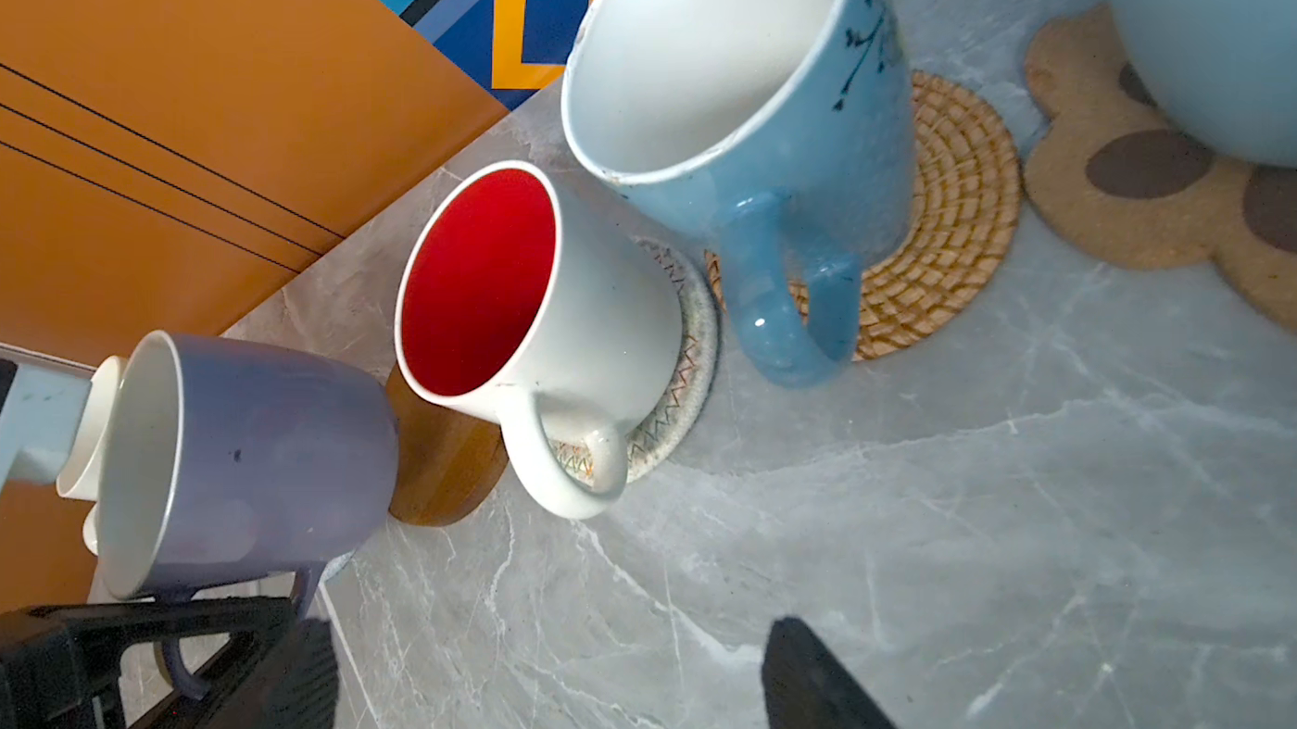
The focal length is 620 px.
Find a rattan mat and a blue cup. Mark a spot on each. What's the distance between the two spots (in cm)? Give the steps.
Rattan mat: at (950, 208), depth ≈ 20.2 cm
Blue cup: at (749, 74), depth ≈ 20.4 cm
Offset across the image ≈ 7.7 cm
Depth offset = 20.4 - 20.2 = 0.2 cm
Straight-line distance = √(offset across the image² + depth offset²) = √(7.7² + 0.2²) = 7.7 cm
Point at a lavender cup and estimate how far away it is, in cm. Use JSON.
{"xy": [276, 449], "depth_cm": 22.6}
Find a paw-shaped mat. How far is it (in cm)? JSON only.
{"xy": [1114, 218], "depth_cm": 17.1}
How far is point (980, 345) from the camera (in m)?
0.188
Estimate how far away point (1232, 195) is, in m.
0.157
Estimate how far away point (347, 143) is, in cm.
45.7
